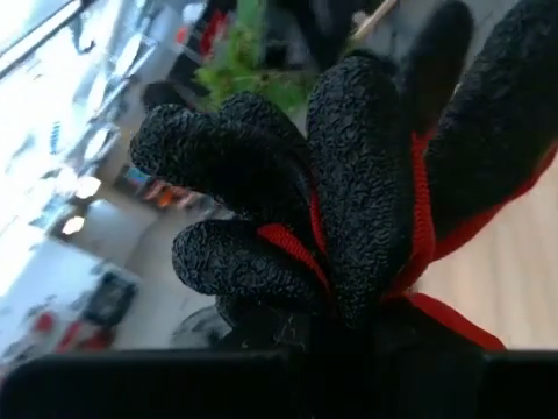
In the actual world, pixel <258, 238> is how far from pixel <256, 151>?
About 2.1 cm.
Along the viewing direction, how far away is pixel <428, 278>?
About 55.2 cm.
Tell me how far it is between pixel <459, 119> and pixel <428, 278>.
About 51.3 cm.
Tell me if pixel <123, 292> is nearer to the camera than 1000 cm. Yes or no?
Yes.
I'd like the distance from the camera to pixel <498, 191>.
About 8.9 cm.
